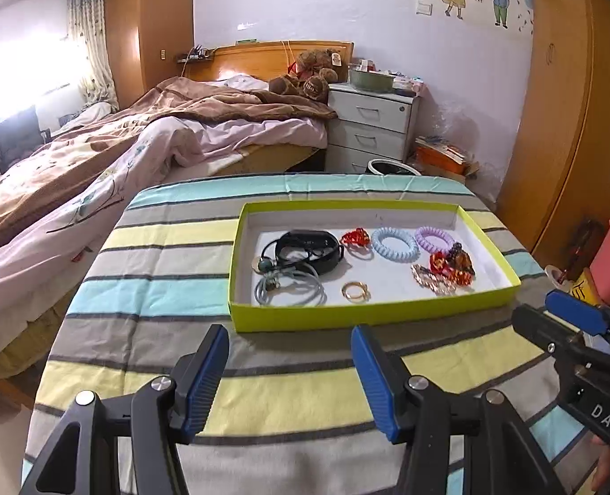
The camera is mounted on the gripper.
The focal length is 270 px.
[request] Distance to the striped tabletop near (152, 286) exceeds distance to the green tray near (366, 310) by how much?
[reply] Compared with the green tray near (366, 310), the striped tabletop near (152, 286) is farther from the lens by 3.9 cm.
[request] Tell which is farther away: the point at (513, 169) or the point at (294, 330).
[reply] Comparing the point at (294, 330) and the point at (513, 169), the more distant object is the point at (513, 169).
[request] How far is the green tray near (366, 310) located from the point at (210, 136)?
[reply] As the crow flies, the green tray near (366, 310) to the point at (210, 136) is 82.5 cm.
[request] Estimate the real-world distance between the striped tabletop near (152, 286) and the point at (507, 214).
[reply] A straight line from the striped tabletop near (152, 286) to the point at (507, 214) would be 151.5 cm long.
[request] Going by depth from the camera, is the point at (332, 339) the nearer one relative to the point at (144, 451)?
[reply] No.
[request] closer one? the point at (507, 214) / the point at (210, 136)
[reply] Of the point at (507, 214) and the point at (210, 136), the lower depth value goes to the point at (210, 136).
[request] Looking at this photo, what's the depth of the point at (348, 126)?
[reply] From where the picture was taken, the point at (348, 126) is about 120.0 cm away.
